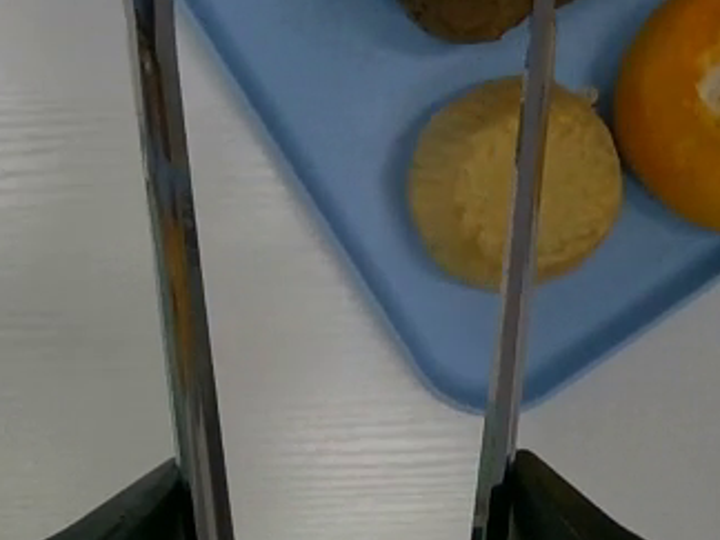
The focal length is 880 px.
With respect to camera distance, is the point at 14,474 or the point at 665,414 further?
the point at 665,414

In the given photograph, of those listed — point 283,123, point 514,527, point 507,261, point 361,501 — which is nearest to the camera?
point 514,527

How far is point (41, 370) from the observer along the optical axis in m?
0.276

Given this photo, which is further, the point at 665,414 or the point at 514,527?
the point at 665,414

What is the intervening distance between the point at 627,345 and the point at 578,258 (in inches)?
2.36

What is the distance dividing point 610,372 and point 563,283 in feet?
0.127

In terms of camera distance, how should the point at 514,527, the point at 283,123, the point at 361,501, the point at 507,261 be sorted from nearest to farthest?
the point at 514,527 → the point at 507,261 → the point at 283,123 → the point at 361,501

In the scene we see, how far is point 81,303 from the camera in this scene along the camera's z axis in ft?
0.903

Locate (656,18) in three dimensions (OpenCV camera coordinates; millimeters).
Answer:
(91, -77, 274)

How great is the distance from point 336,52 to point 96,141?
7.8cm

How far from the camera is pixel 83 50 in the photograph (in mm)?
267

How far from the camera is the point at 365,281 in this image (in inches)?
11.24

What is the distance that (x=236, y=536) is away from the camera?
0.963ft

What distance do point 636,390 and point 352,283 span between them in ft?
0.366

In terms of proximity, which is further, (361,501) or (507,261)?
(361,501)

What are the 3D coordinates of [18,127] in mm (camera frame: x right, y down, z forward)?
(-101, -42, 266)

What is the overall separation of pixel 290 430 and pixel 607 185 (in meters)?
0.128

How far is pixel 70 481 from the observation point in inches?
11.08

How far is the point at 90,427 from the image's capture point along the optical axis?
28.0 cm

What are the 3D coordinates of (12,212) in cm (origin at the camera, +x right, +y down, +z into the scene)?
(-10.4, -1.7, 26.9)

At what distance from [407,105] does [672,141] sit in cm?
8.2

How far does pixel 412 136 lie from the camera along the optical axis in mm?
285

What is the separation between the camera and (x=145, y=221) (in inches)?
10.83
